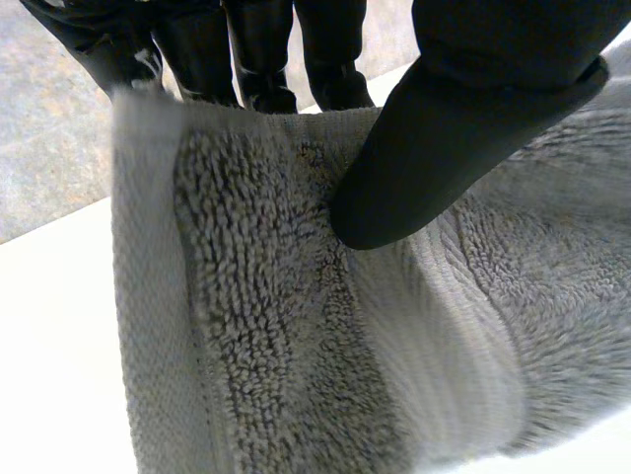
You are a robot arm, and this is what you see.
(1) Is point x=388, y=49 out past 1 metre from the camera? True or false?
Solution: False
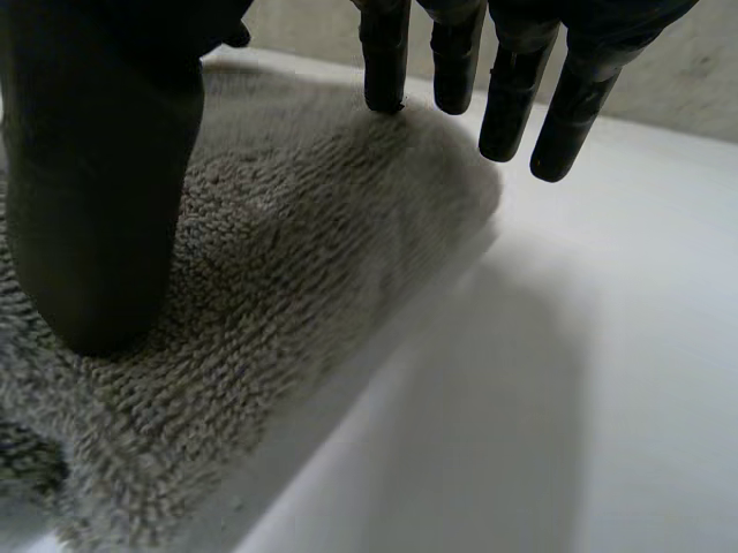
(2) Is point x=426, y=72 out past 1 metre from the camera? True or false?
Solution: False
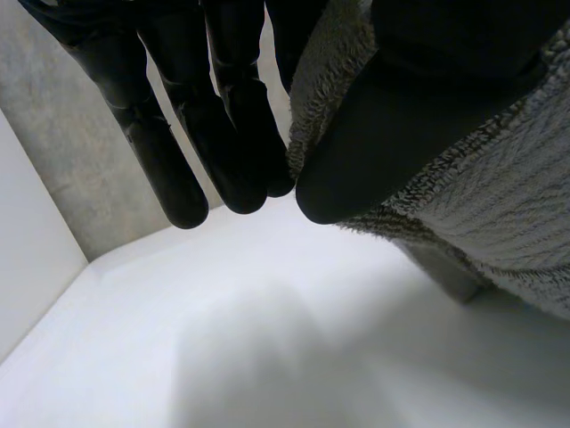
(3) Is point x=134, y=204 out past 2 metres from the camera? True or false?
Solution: False
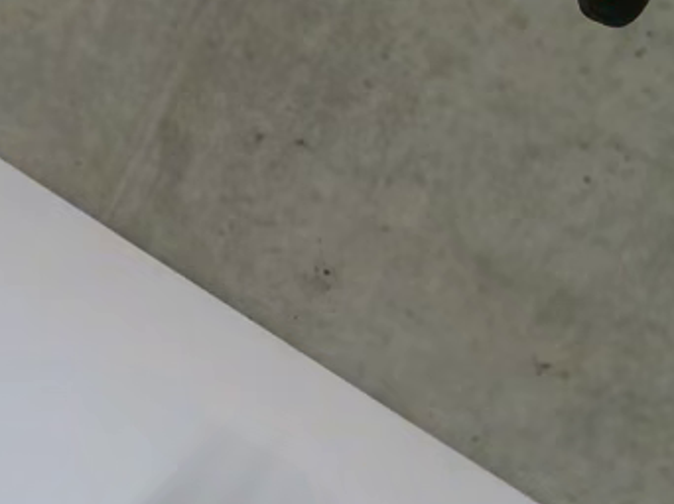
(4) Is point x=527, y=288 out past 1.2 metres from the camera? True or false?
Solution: False
